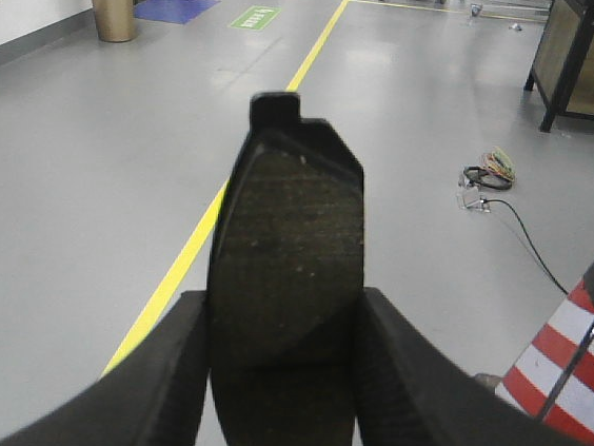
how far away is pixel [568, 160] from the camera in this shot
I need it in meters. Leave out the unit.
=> 2.508
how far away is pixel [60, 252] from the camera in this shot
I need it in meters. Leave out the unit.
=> 1.680
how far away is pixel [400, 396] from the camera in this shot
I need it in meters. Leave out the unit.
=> 0.084
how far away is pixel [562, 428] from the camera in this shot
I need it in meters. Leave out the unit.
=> 1.043
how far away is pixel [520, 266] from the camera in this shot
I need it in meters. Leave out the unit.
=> 1.825
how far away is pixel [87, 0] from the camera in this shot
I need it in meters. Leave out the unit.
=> 3.688
